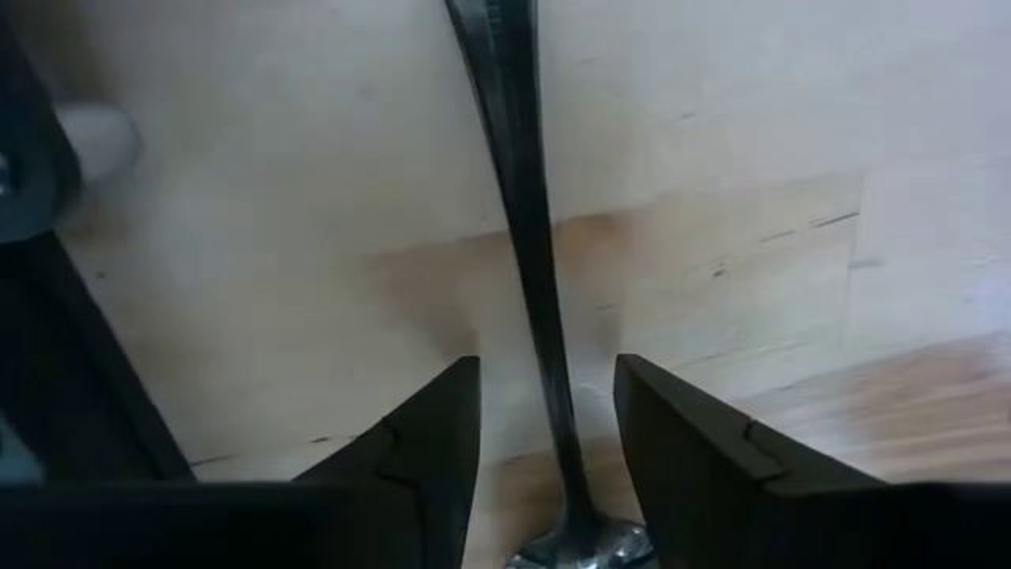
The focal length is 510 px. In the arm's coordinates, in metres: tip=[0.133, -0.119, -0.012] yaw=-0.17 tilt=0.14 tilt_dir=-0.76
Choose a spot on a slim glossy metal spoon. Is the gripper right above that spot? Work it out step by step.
Slim glossy metal spoon: pixel (529, 301)
Spot straight below the gripper: (553, 370)
Offset right in the picture ≈ -0.005 m
Offset up in the picture ≈ 0.017 m
Picture right, in the arm's axes = (cos(yaw), sin(yaw)) = (cos(-0.17), sin(-0.17)) = (0.986, -0.169)
Picture up, in the arm's axes = (-sin(yaw), cos(yaw)) = (0.169, 0.986)
Move = offset right · picture right + offset up · picture up = -0.005 · (0.986, -0.169) + 0.017 · (0.169, 0.986) = (-0.002, 0.018) m
Target = tip + move = (0.133, -0.119) + (-0.002, 0.018) = (0.131, -0.101) m
Distance to move = √((-0.002)² + 0.018²) = 0.018 m
Lined up (within 0.02 m)? 0.018 < 0.02, so yes
